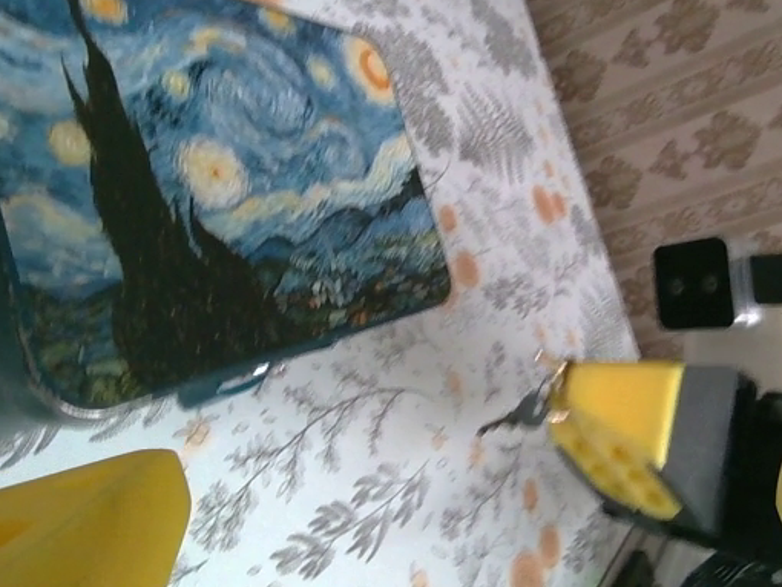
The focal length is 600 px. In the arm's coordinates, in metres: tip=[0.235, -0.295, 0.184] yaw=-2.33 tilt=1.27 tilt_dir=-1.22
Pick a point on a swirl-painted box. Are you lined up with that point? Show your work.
Swirl-painted box: at (201, 207)
Going straight down, the gripper lands at: (13, 552)
Gap right in the image ≈ -0.012 m (as if seen from straight overhead; perspective puts the point's pixel right of the landing spot)
Gap up in the image ≈ 0.085 m
Image right, in the arm's axes = (cos(yaw), sin(yaw)) = (cos(-2.33), sin(-2.33)) = (-0.688, -0.725)
Image up, in the arm's axes = (-sin(yaw), cos(yaw)) = (0.725, -0.688)
Move = gap right × image right + gap up × image up = -0.012 × (-0.688, -0.725) + 0.085 × (0.725, -0.688) = (0.070, -0.050) m
New position = tip + move = (0.235, -0.295) + (0.070, -0.050) = (0.305, -0.345) m
Distance to move = √(0.070² + (-0.050)²) = 0.086 m
Lined up (within 0.02 m)? 0.086 ≥ 0.02, so no
